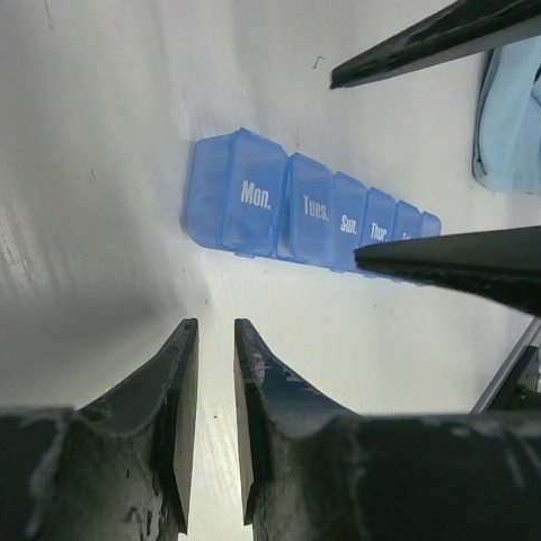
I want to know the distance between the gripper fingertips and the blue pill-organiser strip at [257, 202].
Around 44 mm
